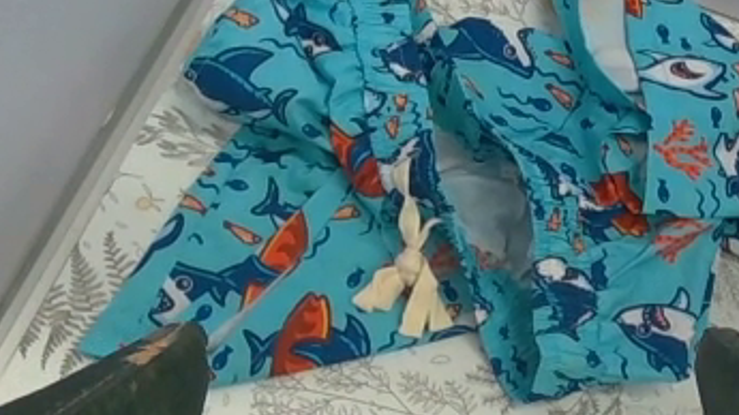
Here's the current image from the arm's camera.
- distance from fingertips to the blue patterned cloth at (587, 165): 41.7 cm
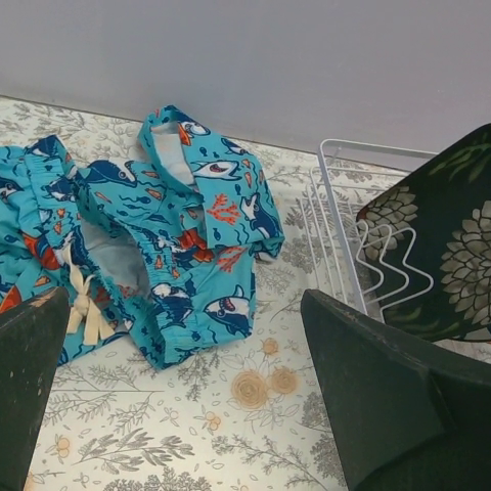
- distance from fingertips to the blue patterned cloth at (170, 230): 32.1 cm
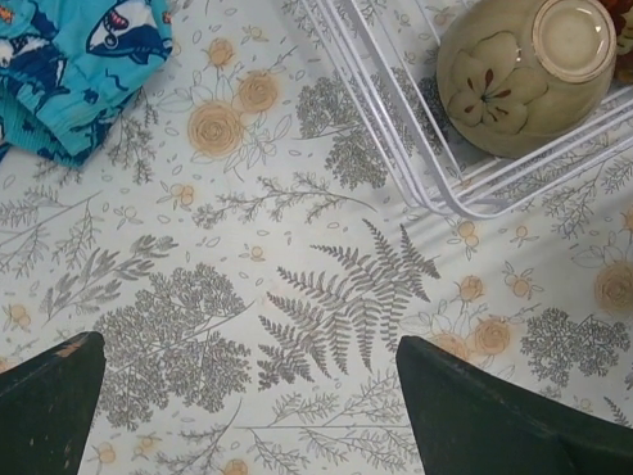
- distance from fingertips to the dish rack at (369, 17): 31.6 cm
